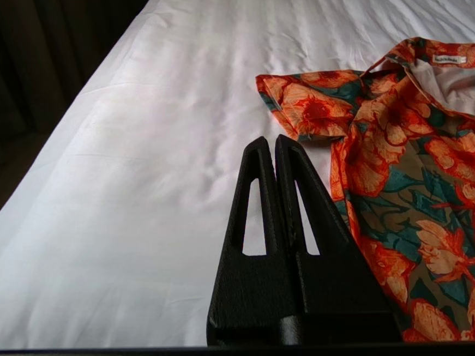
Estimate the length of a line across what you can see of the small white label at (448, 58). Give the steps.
Physical span ≈ 5.8 cm
Opposite edges: (434, 58), (466, 59)
Span in pixels = sqrt((466 - 434)^2 + (59 - 58)^2) = 32 px
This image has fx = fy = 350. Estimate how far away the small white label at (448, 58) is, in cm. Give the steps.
Distance from the camera = focal length * physical span / span in pixels = 350 * 5.8 / 32 = 63.4 cm
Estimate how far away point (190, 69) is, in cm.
55.6
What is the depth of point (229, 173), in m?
0.386
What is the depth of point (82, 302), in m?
0.255
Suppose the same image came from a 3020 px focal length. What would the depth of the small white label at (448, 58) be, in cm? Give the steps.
Distance from the camera = focal length * physical span / span in pixels = 3020 * 5.8 / 32 = 547.4 cm
